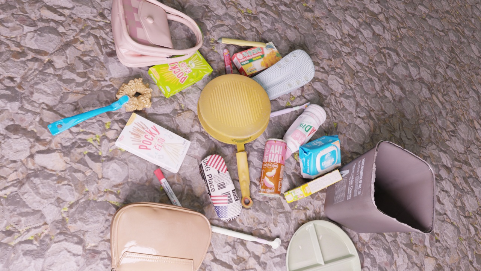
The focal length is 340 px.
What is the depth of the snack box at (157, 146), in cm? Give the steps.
Endpoints: (122, 129), (184, 158)
Physical size ≈ 16.2 cm
Size in the image = √((184 − 122)² + (158 − 129)²) = 68 px
Depth = focal length × physical size / size in the image = 340 × 16.2 / 68 = 81.0 cm
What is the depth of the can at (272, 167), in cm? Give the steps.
Endpoints: (276, 138), (269, 196)
Physical size ≈ 15.1 cm
Size in the image = √((276 − 269)² + (196 − 138)²) = 58 px
Depth = focal length × physical size / size in the image = 340 × 15.1 / 58 = 88.5 cm
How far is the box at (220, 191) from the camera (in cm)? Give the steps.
Endpoints: (208, 155), (232, 219)
Physical size ≈ 16.3 cm
Size in the image = √((232 − 208)² + (219 − 155)²) = 68 px
Depth = focal length × physical size / size in the image = 340 × 16.3 / 68 = 81.5 cm
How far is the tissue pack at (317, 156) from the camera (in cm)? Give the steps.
Endpoints: (318, 137), (318, 176)
Physical size ≈ 10.7 cm
Size in the image = 176 − 137 = 39 px
Depth = focal length × physical size / size in the image = 340 × 10.7 / 39 = 93.3 cm
